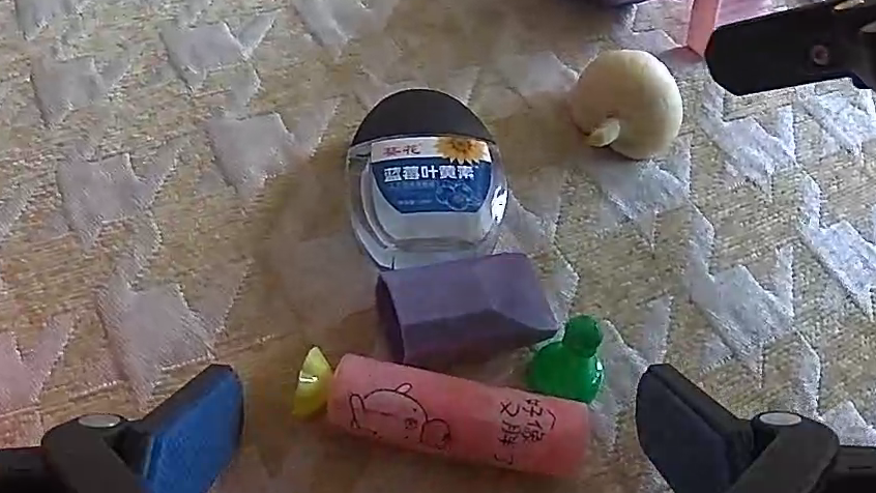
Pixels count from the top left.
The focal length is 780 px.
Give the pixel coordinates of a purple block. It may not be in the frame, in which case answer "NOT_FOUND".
<465, 305>
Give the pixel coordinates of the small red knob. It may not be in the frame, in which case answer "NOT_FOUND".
NOT_FOUND
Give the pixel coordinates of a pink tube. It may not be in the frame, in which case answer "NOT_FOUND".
<460, 423>
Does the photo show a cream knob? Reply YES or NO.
YES
